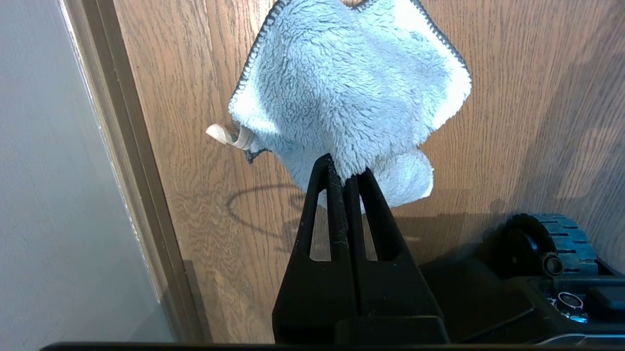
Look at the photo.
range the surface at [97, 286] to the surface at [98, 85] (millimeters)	247
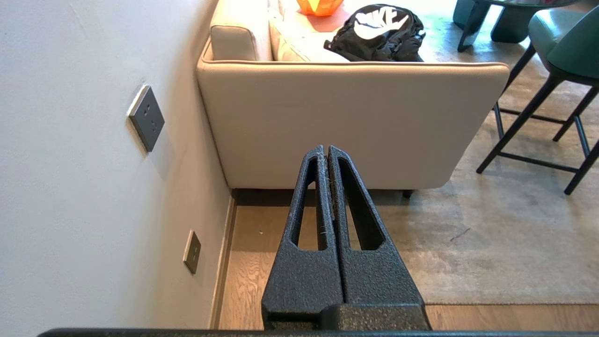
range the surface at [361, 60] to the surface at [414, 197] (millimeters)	618
